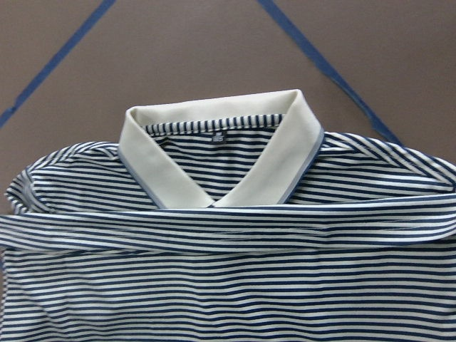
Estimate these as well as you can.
narrower than 4 cm, the collar?
A: Yes B: No
Answer: B
Depth reading at the collar?
A: 29 cm B: 78 cm C: 47 cm
Answer: A
Can u tell how long the collar is
A: 26 cm B: 18 cm
Answer: B
